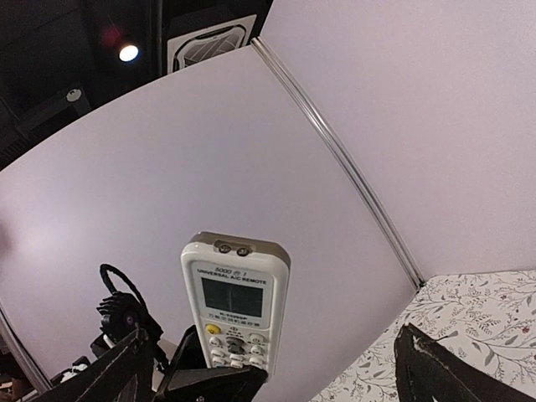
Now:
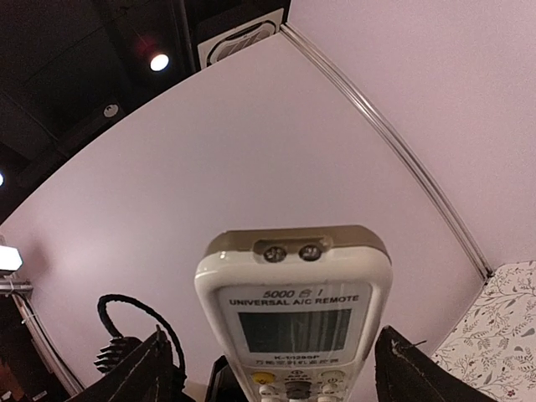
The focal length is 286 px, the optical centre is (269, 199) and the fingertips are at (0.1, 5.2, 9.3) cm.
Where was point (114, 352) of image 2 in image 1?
[114, 301]
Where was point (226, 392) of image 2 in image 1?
[190, 350]
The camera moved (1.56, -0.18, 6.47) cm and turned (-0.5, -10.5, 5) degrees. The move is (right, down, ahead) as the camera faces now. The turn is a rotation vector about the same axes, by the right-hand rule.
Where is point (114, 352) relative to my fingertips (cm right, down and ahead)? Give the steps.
Match in image 1: (114, 301)
Lens distortion: large, but it has little effect on this depth
With the camera's turn undone = (114, 301) rotated by (0.5, 10.5, -5) degrees = (185, 301)
Parallax in x = 185 − 114 = 71 px
Pixels from centre = 185 − 269 = -84 px
Depth = (focal length × move right − pixels from centre × move ahead) ÷ parallax = (286 × 1.56 − (-84) × 6.47) ÷ 71 = (446.16 − (-543.48)) ÷ 71 = 989.64 ÷ 71 = 13.9 cm
Right of the camera ≈ -9.4 cm
Down from the camera ≈ 9.3 cm
Offset = (right, down, depth) − fingertips = (-9.4, 9.3, 13.9) − (0.1, 5.2, 9.3) = (-9.5, 4.1, 4.6) cm
Would the fingertips close on that exact spot? no
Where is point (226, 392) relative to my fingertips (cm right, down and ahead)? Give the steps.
Match in image 1: (190, 350)
Lens distortion: too large to triangulate
Estimated depth ≈ 15.8 cm
Right of the camera ≈ -2.8 cm
Down from the camera ≈ 12.8 cm
Offset = (right, down, depth) − fingertips = (-2.8, 12.8, 15.8) − (0.1, 5.2, 9.3) = (-2.9, 7.6, 6.5) cm
Would the fingertips close on that exact spot? no
